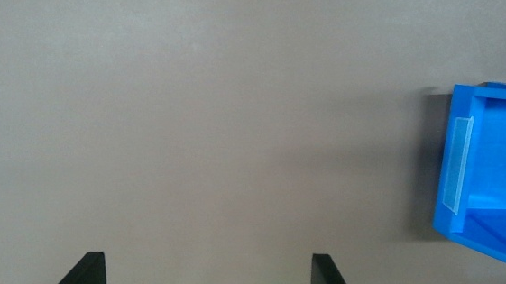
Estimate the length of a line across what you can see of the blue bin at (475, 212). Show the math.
Real size ≈ 24.5 cm
Edge pixels: (474, 87), (474, 249)
Size in the image = 249 - 87 = 162 px
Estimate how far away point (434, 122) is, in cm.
57.6
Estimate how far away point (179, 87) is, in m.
0.603
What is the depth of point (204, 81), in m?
0.596
